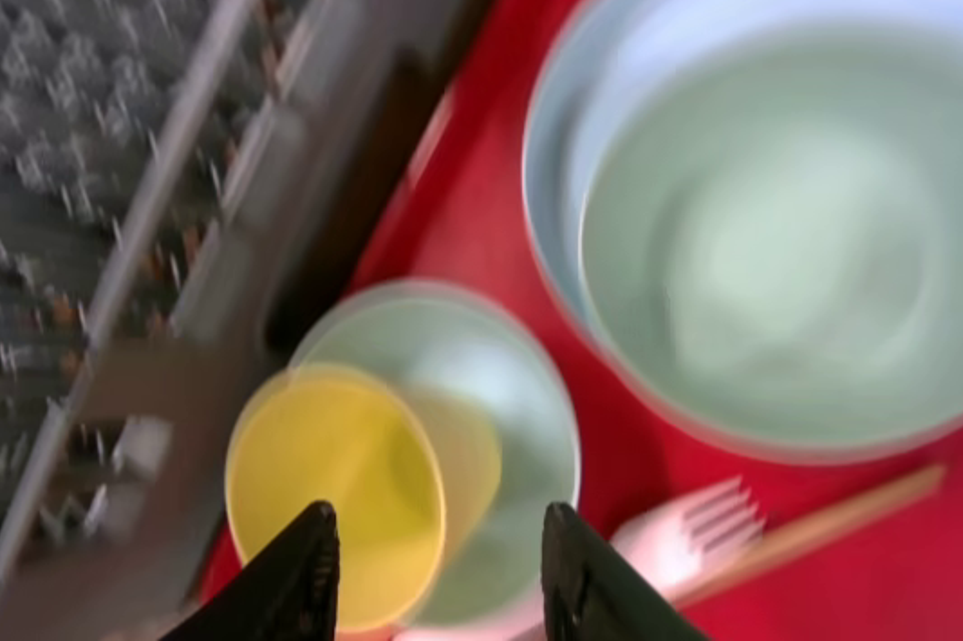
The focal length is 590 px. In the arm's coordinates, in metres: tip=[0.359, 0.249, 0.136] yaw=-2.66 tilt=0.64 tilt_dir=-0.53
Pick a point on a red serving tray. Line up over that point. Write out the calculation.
Red serving tray: pixel (916, 580)
Spot straight below the gripper: (573, 441)
Offset right in the image ~ 0.106 m
Offset up in the image ~ -0.039 m
Image right, in the arm's axes = (cos(yaw), sin(yaw)) = (cos(-2.66), sin(-2.66)) = (-0.886, -0.463)
Image up, in the arm's axes = (-sin(yaw), cos(yaw)) = (0.463, -0.886)
Move = offset right * image right + offset up * image up = 0.106 * (-0.886, -0.463) + (-0.039) * (0.463, -0.886) = (-0.112, -0.015) m
Target = tip + move = (0.359, 0.249) + (-0.112, -0.015) = (0.247, 0.234) m
Length of the move = sqrt((-0.112)**2 + (-0.015)**2) = 0.113 m
Lined up before moving (within 0.02 m)? 0.113 >= 0.02, so no
